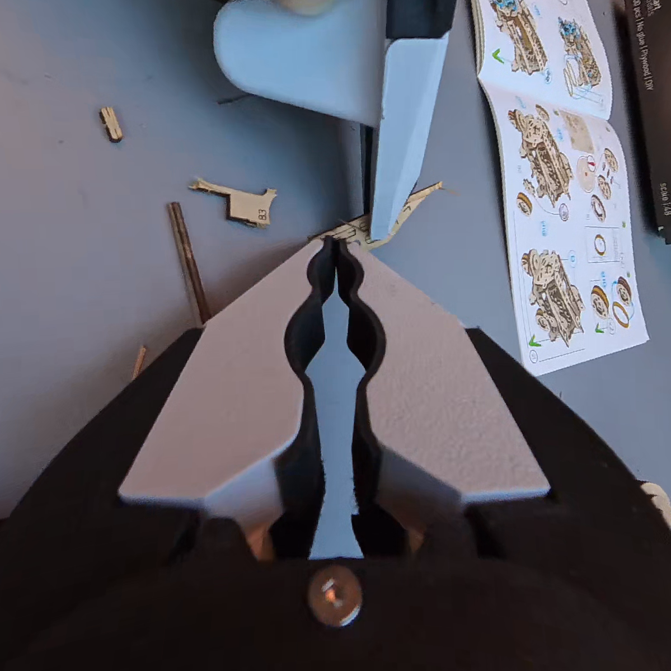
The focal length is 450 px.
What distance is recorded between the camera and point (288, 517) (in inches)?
5.61

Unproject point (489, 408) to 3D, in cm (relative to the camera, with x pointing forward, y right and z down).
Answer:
(7.9, 2.6, 1.2)

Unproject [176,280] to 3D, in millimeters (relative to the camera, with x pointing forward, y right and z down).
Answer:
(127, -45, -17)

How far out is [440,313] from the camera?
0.10 m

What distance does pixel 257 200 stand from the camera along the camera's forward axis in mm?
138

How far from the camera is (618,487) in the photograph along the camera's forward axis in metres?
0.07

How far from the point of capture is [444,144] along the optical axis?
0.642 feet

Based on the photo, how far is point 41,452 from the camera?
0.11 metres

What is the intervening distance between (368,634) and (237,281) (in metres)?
0.10

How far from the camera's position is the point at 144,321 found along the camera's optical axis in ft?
0.40

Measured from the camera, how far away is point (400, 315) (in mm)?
100

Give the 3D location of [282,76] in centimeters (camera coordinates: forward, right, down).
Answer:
(11.4, -1.4, -7.1)

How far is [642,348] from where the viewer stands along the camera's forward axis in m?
0.29

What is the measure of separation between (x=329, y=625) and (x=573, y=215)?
260mm
